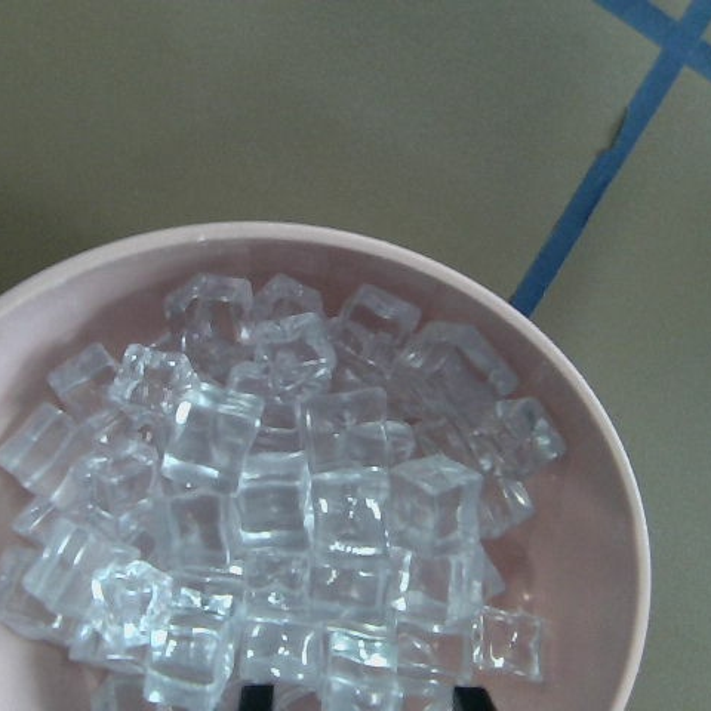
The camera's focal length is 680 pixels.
(1) What gripper opening do I need for the ice at (x=433, y=511)? (in meters)
Solution: 0.026
(2) At what distance from the camera does the ice at (x=433, y=511) appear? (in meters)
Solution: 0.204
